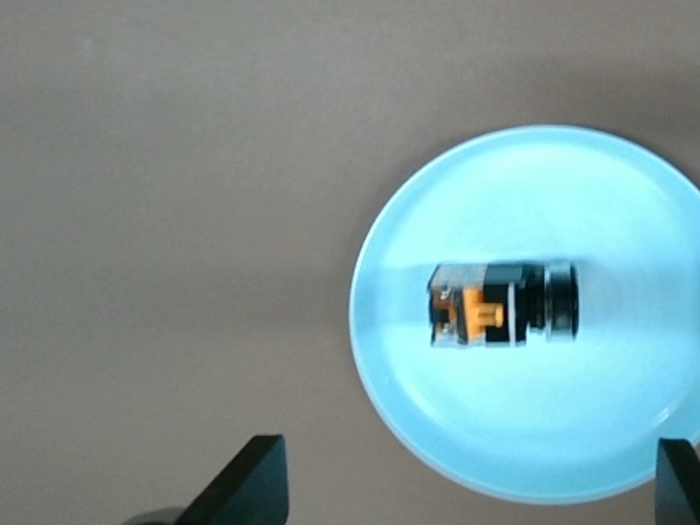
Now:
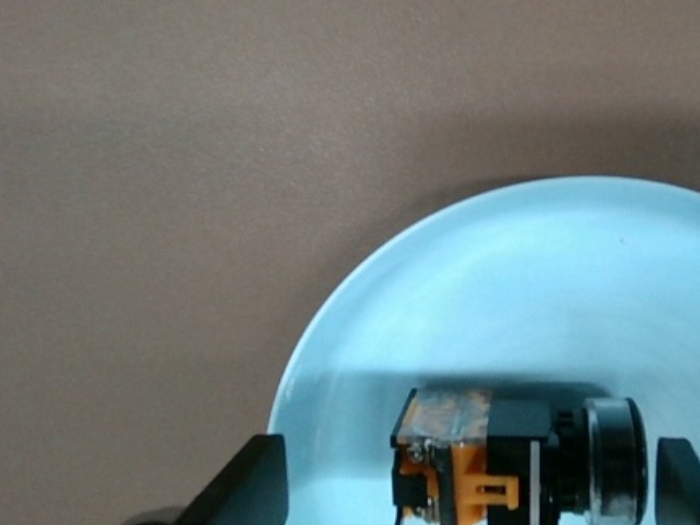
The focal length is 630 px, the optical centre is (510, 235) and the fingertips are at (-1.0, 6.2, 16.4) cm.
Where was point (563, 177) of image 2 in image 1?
[528, 127]
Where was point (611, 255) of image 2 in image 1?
[562, 175]
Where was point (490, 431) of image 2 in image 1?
[485, 281]
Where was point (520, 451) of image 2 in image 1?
[503, 291]
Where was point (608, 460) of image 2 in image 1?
[555, 298]
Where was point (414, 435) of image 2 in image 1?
[440, 284]
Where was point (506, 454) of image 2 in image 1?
[494, 294]
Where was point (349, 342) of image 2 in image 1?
[398, 235]
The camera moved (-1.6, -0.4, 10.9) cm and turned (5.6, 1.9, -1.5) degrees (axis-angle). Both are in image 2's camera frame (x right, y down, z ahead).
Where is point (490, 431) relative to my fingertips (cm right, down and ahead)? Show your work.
In image 1: (485, 281)
Lens distortion: small
Without the rotation = (485, 281) rotated by (-5.6, -1.9, 1.5) degrees = (462, 343)
Parallax in y = 343 - 431 = -88 px
Pixels from centre = 343 - 235 = 108 px
Depth = (focal length · move down - pixels from centre · move ahead) / parallax = (630 · (-0.4) - 108 · 10.9) / (-88) = (-252 - 1177.2) / (-88) = -1429.2 / (-88) = 16.2 cm
Right of the camera = (x - centre x) · depth / focal length = (490 - 510) · 16.2 / 630 = -0.5 cm
Down from the camera = (y - centre y) · depth / focal length = (431 - 235) · 16.2 / 630 = 5.0 cm
From the fingertips = (right, down, depth) - fingertips = (-0.5, 5.0, 16.2) - (-1.0, 6.2, 16.4) = (0.5, -1.2, -0.2) cm
Between the fingers? maybe
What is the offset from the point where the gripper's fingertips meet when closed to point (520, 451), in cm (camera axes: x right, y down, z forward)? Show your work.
In image 1: (503, 291)
Lens distortion: small
Without the rotation = (503, 291) rotated by (-5.6, -1.9, 1.5) degrees = (480, 353)
Parallax in y = 353 - 451 = -98 px
Pixels from centre = 353 - 235 = 118 px
Depth = (focal length · move down - pixels from centre · move ahead) / parallax = (630 · (-0.4) - 118 · 10.9) / (-98) = (-252 - 1286.2) / (-98) = -1538.2 / (-98) = 15.7 cm
Right of the camera = (x - centre x) · depth / focal length = (520 - 510) · 15.7 / 630 = 0.2 cm
Down from the camera = (y - centre y) · depth / focal length = (451 - 235) · 15.7 / 630 = 5.4 cm
From the fingertips = (right, down, depth) - fingertips = (0.2, 5.4, 15.7) - (-1.0, 6.2, 16.4) = (1.2, -0.8, -0.7) cm
Between the fingers? yes
